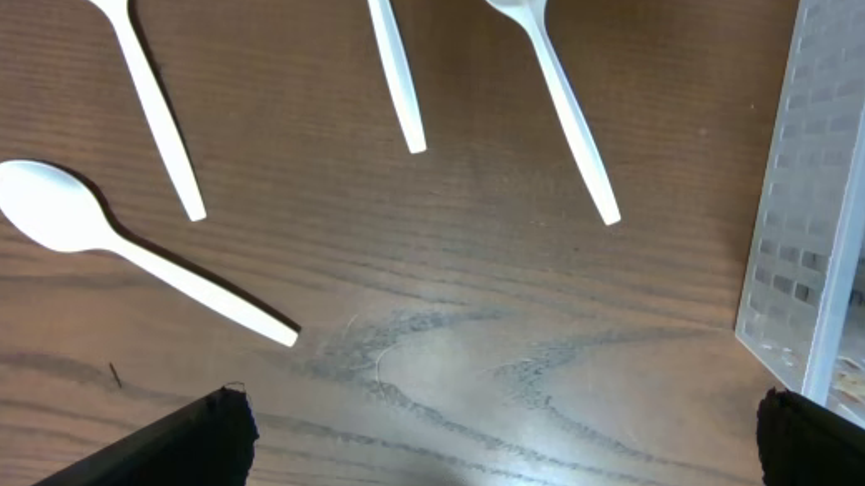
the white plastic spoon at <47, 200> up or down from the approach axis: Down.
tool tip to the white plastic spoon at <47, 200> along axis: 0.171 meters.
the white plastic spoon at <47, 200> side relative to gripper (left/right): Left.
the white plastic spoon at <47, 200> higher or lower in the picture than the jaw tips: Higher.
